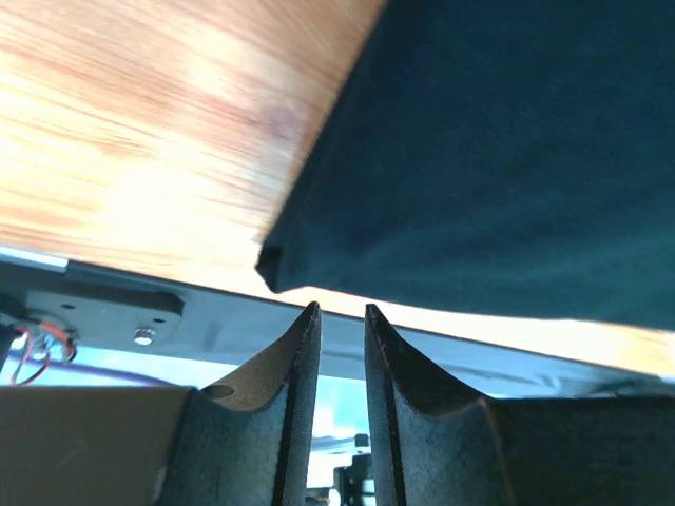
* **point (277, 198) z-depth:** 13.8 cm.
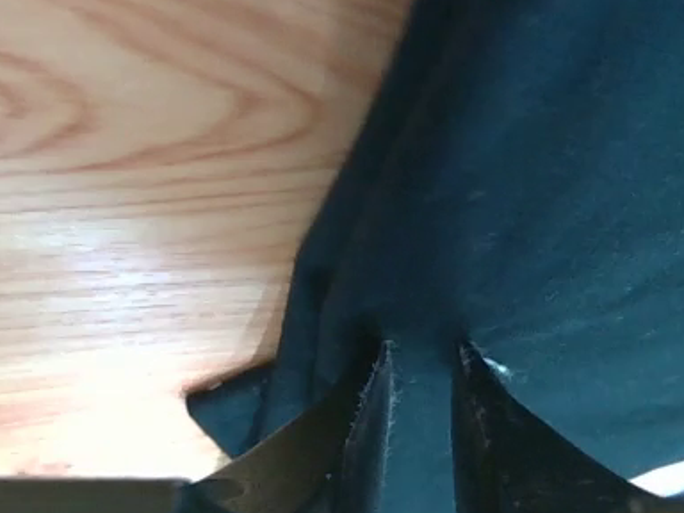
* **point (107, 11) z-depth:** 7.4 cm.
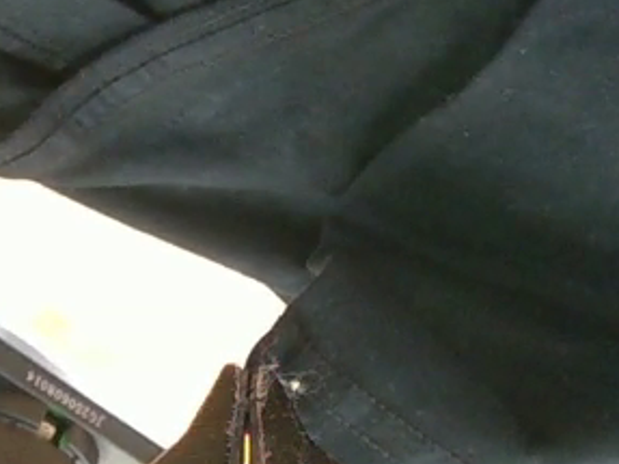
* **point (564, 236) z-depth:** 18.5 cm.
